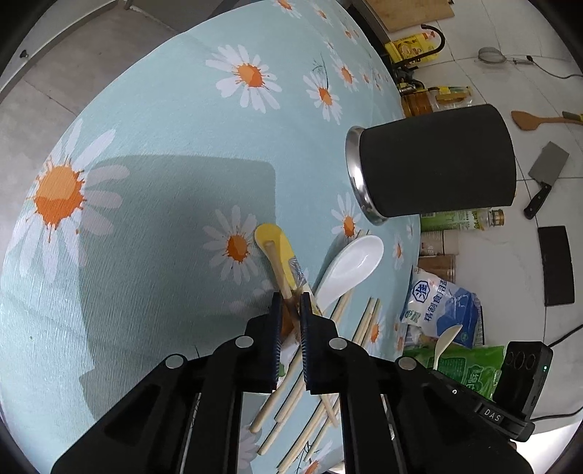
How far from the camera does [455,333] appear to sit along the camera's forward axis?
0.576 ft

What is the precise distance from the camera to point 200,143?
97 mm

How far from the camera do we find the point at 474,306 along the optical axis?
1.009 feet

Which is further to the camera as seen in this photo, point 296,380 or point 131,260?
point 296,380

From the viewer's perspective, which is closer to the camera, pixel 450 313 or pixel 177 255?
pixel 177 255

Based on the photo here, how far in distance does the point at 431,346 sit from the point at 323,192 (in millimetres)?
355

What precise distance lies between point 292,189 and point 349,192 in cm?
8.0

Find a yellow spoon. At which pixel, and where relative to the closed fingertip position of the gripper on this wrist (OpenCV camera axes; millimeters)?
(272,241), offset (-11, -36, -10)

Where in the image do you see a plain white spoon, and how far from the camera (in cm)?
[350,268], 16.6 cm

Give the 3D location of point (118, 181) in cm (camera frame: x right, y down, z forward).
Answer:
(-7.0, -2.5, 6.8)

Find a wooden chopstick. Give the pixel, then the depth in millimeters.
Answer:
(279, 272), 120 millimeters

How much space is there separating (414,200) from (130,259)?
224mm

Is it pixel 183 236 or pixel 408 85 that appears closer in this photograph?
pixel 183 236

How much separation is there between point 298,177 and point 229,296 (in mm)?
91

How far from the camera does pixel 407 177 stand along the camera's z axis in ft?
0.587

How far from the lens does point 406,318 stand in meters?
0.322

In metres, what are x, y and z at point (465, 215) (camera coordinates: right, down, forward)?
(0.354, -0.058, 0.359)

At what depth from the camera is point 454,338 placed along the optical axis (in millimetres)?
285

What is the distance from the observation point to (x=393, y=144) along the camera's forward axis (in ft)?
0.590

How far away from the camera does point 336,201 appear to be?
183 mm
